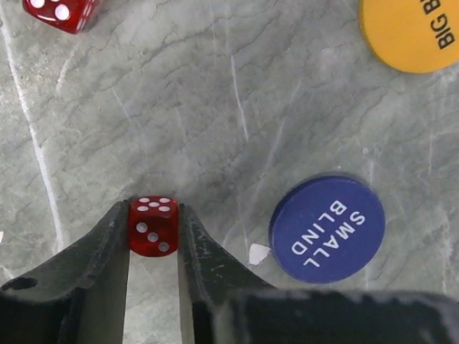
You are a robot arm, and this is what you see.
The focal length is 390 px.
The blue disc is approximately 4.7 cm in width.
Relative to the camera, the blue disc sits at a depth of 15.7 cm.
